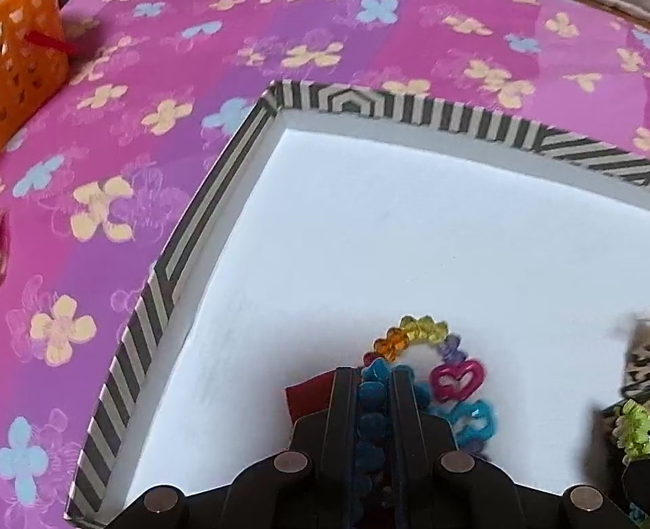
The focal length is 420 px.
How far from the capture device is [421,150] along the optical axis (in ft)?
0.731

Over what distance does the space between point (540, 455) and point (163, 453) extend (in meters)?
0.149

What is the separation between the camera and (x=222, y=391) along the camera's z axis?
0.160 meters

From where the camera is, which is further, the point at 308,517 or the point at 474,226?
the point at 474,226

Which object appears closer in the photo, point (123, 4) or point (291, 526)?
point (291, 526)

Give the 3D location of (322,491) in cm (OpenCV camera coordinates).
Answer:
(-0.1, 4.3, 7.2)

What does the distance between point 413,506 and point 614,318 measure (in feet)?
0.511

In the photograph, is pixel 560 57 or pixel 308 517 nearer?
pixel 308 517

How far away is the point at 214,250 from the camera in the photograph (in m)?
0.188

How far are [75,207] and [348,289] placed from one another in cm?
16.8

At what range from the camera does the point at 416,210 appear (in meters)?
0.202

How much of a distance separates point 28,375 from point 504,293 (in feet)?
0.771

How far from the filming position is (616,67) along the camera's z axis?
28.9 cm

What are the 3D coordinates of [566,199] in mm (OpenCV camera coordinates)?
(132, -38, 202)

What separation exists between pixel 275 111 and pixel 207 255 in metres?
0.092

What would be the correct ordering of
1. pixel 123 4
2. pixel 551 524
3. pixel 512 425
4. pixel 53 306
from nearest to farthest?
pixel 551 524
pixel 512 425
pixel 53 306
pixel 123 4

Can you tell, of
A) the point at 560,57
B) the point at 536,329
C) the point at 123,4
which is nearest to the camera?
the point at 536,329

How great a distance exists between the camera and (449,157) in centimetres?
21.9

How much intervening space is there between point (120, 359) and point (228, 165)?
0.099 m

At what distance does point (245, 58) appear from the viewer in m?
0.303

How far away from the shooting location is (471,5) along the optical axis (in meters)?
0.361

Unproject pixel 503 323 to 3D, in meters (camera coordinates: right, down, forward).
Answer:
(0.076, 0.025, 0.167)

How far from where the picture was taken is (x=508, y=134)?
0.645 ft
